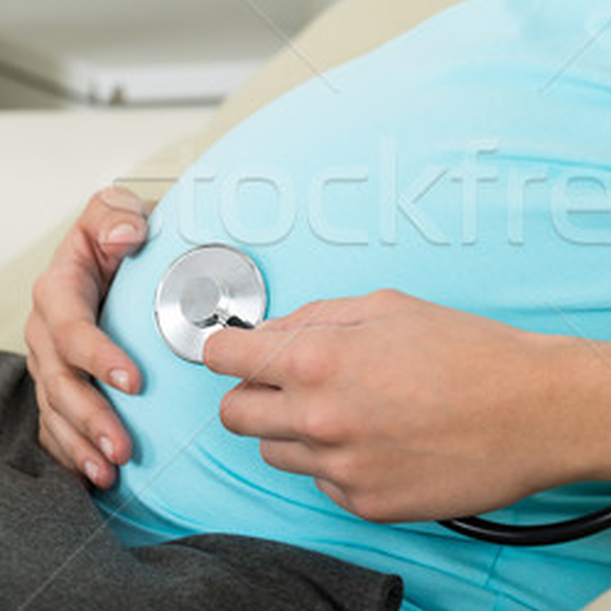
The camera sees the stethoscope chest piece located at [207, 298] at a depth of 93 cm.
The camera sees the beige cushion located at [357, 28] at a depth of 126 cm.
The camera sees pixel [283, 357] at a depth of 85 cm.
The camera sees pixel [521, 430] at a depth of 82 cm.
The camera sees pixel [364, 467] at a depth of 84 cm.
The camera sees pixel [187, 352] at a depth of 92 cm.
